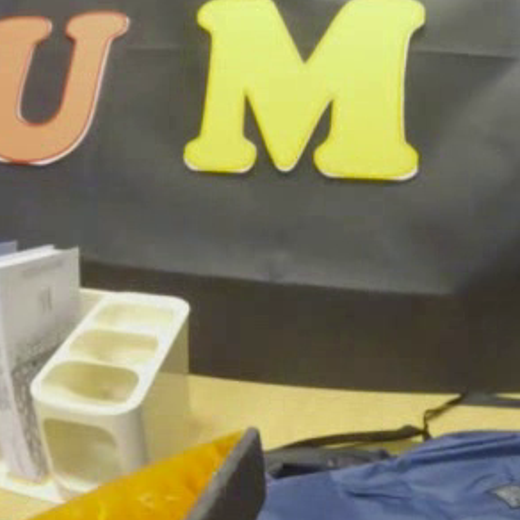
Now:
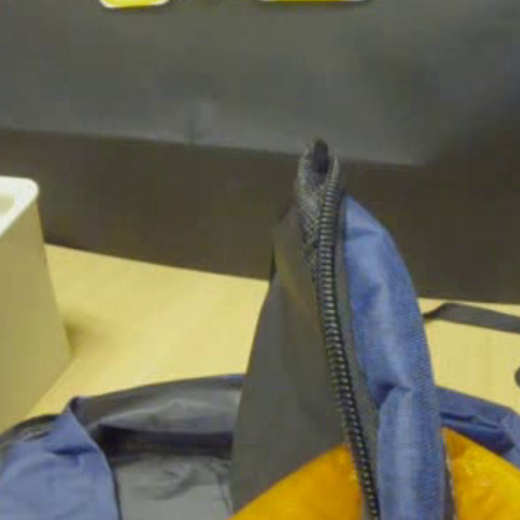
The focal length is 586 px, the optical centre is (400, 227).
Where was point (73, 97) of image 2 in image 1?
[157, 238]
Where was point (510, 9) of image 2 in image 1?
[507, 185]
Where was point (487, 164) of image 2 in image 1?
[494, 292]
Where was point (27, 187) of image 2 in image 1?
[178, 304]
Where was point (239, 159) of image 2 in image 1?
[310, 293]
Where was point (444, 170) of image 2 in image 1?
[464, 297]
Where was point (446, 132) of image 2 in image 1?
[465, 271]
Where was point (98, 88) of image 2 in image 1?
[182, 232]
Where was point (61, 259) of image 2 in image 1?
hidden
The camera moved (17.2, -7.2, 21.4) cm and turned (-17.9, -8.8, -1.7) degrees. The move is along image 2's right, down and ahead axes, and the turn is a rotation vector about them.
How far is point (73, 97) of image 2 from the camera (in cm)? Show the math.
In image 1: (157, 238)
Lens distortion: too large to triangulate
Depth by eye ≈ 63.2 cm
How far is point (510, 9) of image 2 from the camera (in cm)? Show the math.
In image 1: (507, 185)
Lens distortion: too large to triangulate
Depth by eye ≈ 49.9 cm
